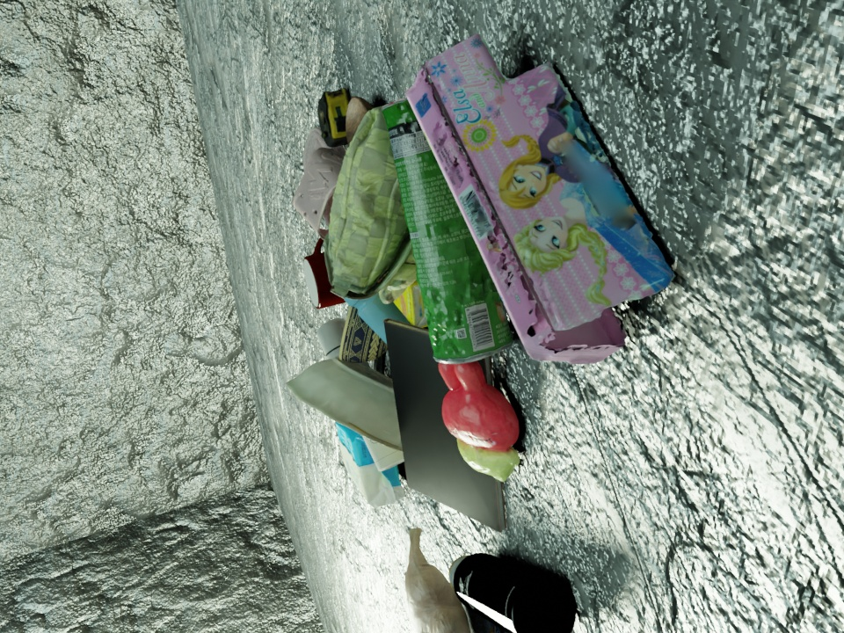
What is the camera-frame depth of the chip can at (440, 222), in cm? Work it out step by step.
Edge pixels: (405, 100), (462, 363)
True size parallel to the image plane ≈ 22.7 cm
Size in pixels = √((462 - 405)² + (363 - 100)²) = 269 px
Focal length ≈ 810 px
Distance = focal length × true size / size in pixels = 810 × 22.7 / 269 = 68.4 cm
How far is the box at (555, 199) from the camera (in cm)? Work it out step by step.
Edge pixels: (464, 39), (618, 349)
True size parallel to the image plane ≈ 22.6 cm
Size in pixels = √((618 - 464)² + (349 - 39)²) = 346 px
Distance = focal length × true size / size in pixels = 810 × 22.6 / 346 = 52.9 cm
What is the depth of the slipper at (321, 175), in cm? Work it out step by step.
Edge pixels: (341, 145), (320, 236)
True size parallel to the image plane ≈ 12.1 cm
Size in pixels = √((341 - 320)² + (236 - 145)²) = 93 px
Distance = focal length × true size / size in pixels = 810 × 12.1 / 93 = 105.4 cm
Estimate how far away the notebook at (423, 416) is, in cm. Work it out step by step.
Edge pixels: (391, 320), (496, 531)
True size parallel to the image plane ≈ 24.6 cm
Size in pixels = √((496 - 391)² + (531 - 320)²) = 236 px
Distance = focal length × true size / size in pixels = 810 × 24.6 / 236 = 84.4 cm
